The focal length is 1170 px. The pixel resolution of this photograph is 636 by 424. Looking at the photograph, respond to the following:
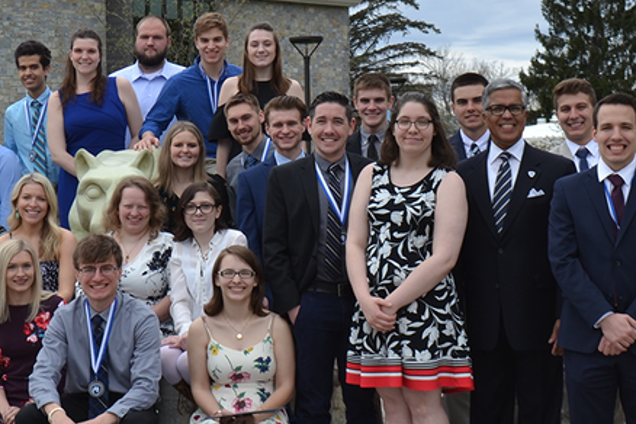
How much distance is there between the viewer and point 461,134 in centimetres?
716

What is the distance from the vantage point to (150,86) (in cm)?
848

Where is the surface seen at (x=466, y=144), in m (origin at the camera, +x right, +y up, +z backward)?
(0.88, 0.40, -7.01)

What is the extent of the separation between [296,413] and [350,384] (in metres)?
0.39

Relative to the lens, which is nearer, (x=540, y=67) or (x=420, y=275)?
(x=420, y=275)

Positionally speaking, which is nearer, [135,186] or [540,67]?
[135,186]

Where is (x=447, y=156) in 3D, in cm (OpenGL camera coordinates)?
(64, 28, -584)

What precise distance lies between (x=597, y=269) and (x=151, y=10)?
2837 cm

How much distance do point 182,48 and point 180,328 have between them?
2683 cm

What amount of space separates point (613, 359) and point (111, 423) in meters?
2.44

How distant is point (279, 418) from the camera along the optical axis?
5.89m

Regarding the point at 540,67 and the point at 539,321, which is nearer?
the point at 539,321

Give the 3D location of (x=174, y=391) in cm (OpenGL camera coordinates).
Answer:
(-78, -98, -636)

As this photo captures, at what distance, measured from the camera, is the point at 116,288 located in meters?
6.09

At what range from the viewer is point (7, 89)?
30053mm

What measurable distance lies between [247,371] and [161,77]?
326 centimetres

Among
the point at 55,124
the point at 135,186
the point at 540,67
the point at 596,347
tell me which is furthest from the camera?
the point at 540,67

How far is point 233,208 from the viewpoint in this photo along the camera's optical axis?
7.03m

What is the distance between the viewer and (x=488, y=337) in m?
5.77

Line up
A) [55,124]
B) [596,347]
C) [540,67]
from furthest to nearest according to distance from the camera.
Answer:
1. [540,67]
2. [55,124]
3. [596,347]

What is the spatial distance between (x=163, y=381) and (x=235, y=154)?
173 cm

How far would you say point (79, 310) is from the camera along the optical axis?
19.9ft

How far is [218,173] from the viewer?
748 cm
